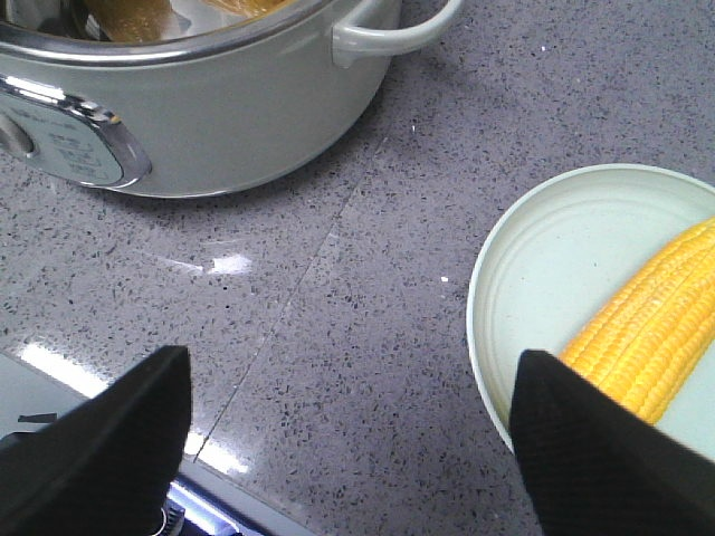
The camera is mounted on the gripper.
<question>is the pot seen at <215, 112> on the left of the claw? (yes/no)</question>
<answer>yes</answer>
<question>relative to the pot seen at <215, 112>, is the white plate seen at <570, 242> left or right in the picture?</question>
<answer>right</answer>
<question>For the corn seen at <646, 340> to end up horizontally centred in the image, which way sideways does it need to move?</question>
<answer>left</answer>
